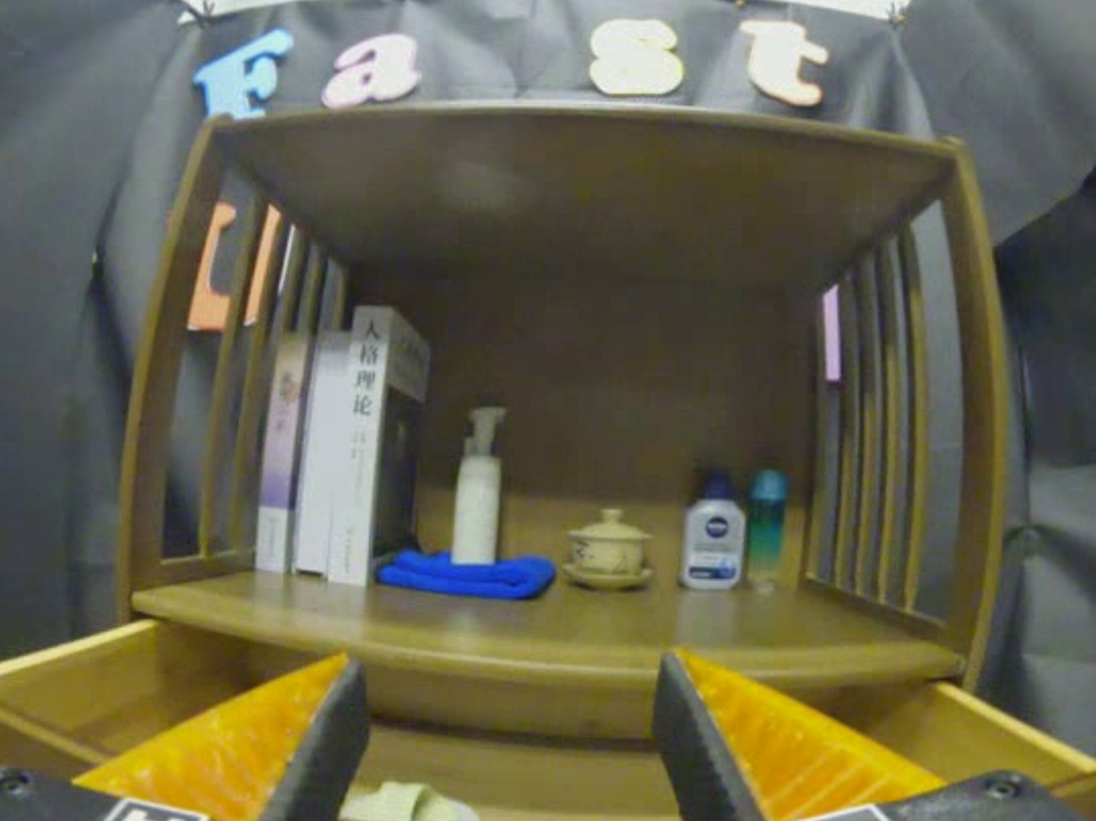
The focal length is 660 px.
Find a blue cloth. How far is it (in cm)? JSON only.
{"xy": [418, 569], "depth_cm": 54.3}
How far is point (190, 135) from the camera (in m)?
1.29
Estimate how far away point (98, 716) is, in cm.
28.6
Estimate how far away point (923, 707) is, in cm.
30.5
